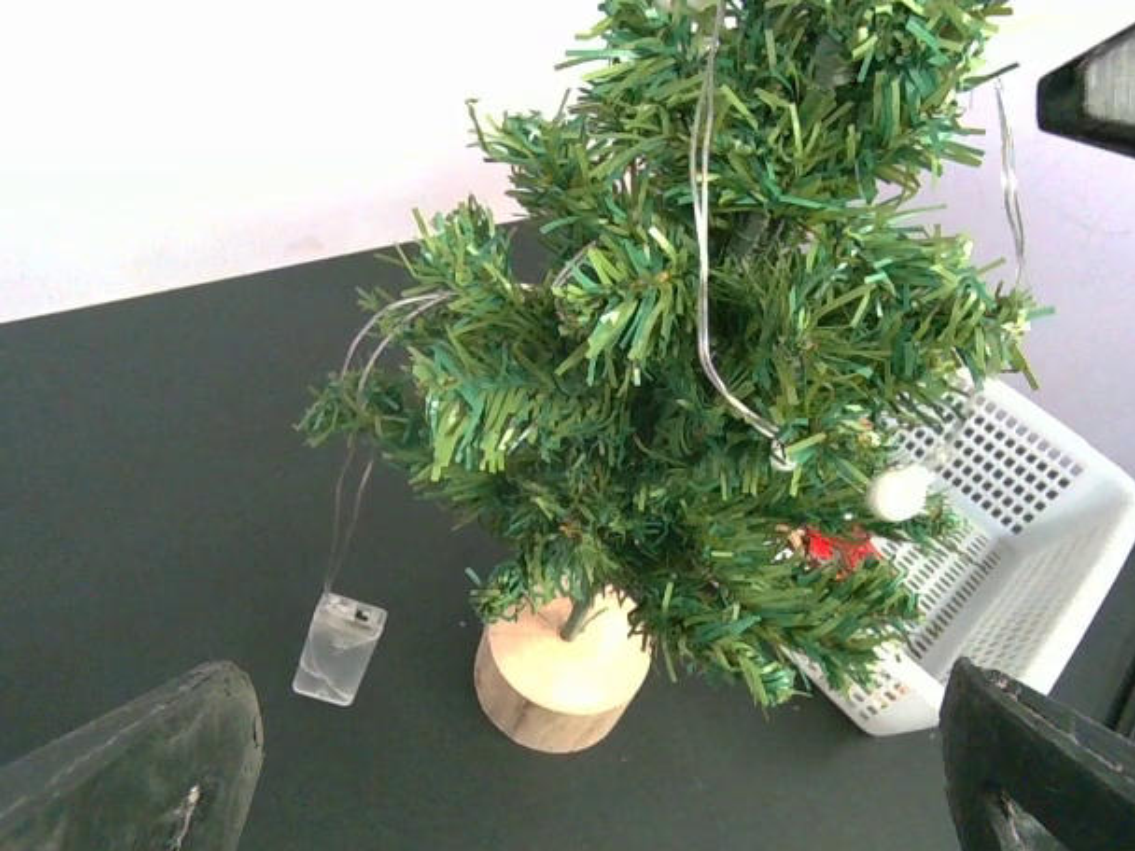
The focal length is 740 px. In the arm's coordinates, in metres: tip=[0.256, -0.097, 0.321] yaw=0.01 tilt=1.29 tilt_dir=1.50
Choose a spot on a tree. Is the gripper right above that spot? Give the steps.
Tree: at (553, 405)
Spot straight below the gripper: below the picture
Gap right in the picture ≈ -0.003 m
Gap up in the picture ≈ 0.124 m
Picture right, in the arm's axes = (cos(yaw), sin(yaw)) = (cos(0.01), sin(0.01)) = (1.000, 0.010)
Picture up, in the arm's axes = (-sin(yaw), cos(yaw)) = (-0.010, 1.000)
Move = gap right · picture right + gap up · picture up = -0.003 · (1.000, 0.010) + 0.124 · (-0.010, 1.000) = (-0.004, 0.124) m
Target = tip + move = (0.256, -0.097) + (-0.004, 0.124) = (0.252, 0.027) m
Distance to move = √((-0.004)² + 0.124²) = 0.124 m
Lined up (within 0.02 m)? 0.124 ≥ 0.02, so no
